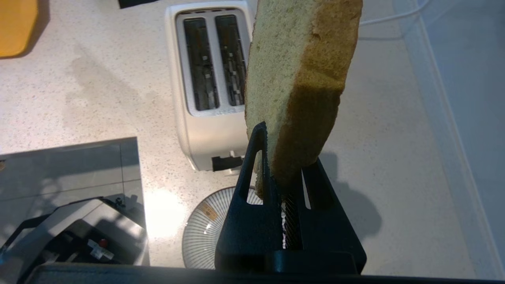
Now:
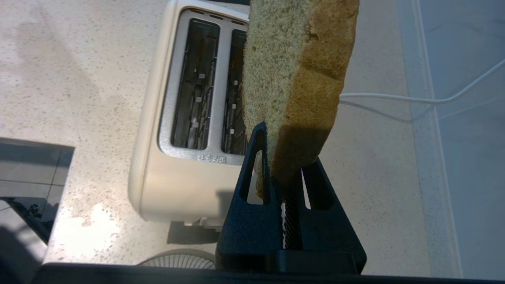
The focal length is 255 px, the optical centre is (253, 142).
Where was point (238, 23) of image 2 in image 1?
[217, 11]
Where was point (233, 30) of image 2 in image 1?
[215, 17]
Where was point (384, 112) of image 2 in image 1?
[374, 36]
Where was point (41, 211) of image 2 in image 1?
[123, 202]
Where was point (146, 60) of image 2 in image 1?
[162, 58]
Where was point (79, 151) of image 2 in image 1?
[140, 138]
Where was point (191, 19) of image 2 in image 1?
[183, 20]
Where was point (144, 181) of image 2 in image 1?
[188, 135]
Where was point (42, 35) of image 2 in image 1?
[87, 64]
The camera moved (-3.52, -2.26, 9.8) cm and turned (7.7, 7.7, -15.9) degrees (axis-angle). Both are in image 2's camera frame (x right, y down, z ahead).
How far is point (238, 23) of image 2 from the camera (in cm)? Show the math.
Same point in image 1: (217, 11)
Lens distortion: small
Without the rotation = (217, 11) rotated by (-7.7, -7.7, 15.9) degrees = (216, 40)
Parallax in x = 216 − 238 = -22 px
Pixels from centre = 216 − 253 = -37 px
Depth = (focal length × move right − pixels from centre × move ahead) ÷ parallax = (255 × (-3.52) − (-37) × 9.8) ÷ (-22) = (-897.6 − (-362.6)) ÷ (-22) = -535 ÷ (-22) = 24.3 cm
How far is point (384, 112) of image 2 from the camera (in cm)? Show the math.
Same point in image 1: (374, 36)
Lens distortion: small
Without the rotation = (374, 36) rotated by (-7.7, -7.7, 15.9) degrees = (348, 107)
Parallax in x = 348 − 384 = -36 px
Pixels from centre = 348 − 253 = 95 px
Depth = (focal length × move right − pixels from centre × move ahead) ÷ parallax = (255 × (-3.52) − 95 × 9.8) ÷ (-36) = (-897.6 − 931) ÷ (-36) = -1828.6 ÷ (-36) = 50.8 cm
